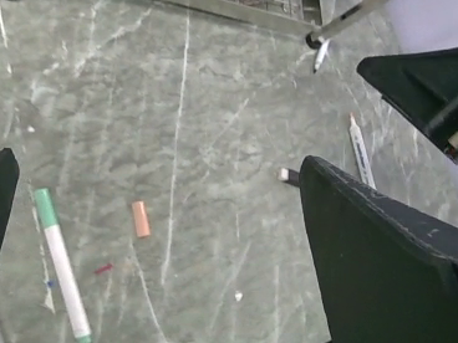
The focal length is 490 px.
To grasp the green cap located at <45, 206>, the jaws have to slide left.
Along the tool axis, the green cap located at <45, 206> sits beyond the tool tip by 102 mm.
